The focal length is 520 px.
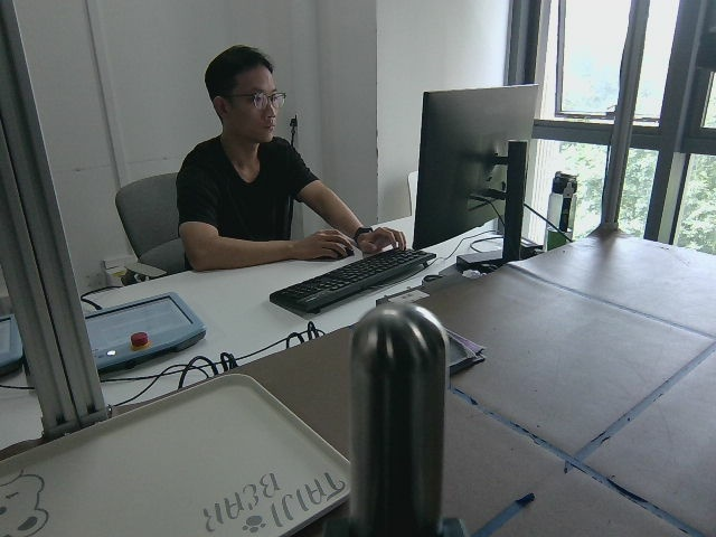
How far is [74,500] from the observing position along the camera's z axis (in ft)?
1.659

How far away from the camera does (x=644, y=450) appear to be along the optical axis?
1.839 feet

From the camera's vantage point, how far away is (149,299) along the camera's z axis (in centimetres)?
113.6

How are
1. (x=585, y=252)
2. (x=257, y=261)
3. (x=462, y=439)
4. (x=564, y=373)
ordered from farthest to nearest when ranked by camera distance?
(x=257, y=261)
(x=585, y=252)
(x=564, y=373)
(x=462, y=439)

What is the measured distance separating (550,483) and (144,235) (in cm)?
174.4

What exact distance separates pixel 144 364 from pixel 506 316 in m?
0.643

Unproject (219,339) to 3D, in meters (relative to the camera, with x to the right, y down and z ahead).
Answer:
(-0.274, 0.134, 1.027)

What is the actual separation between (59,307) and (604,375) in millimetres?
672

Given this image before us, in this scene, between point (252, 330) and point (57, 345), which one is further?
point (252, 330)

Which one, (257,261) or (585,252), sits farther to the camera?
(257,261)

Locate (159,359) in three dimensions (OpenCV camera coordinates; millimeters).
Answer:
(-365, 162, 955)

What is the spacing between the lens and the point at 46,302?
54.1 centimetres

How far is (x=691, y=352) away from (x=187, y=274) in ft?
3.687

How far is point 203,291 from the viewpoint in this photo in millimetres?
1257

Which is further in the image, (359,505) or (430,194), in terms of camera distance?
(430,194)

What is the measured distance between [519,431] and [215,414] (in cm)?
35.9

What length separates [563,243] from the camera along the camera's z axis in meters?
1.319

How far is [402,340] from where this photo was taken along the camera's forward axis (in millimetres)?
114

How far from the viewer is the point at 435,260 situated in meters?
1.403

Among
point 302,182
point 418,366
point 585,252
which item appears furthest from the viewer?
point 302,182

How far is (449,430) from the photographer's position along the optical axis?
599 mm

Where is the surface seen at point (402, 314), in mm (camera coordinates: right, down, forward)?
(10, 10, 119)

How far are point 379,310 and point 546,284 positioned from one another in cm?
93.9
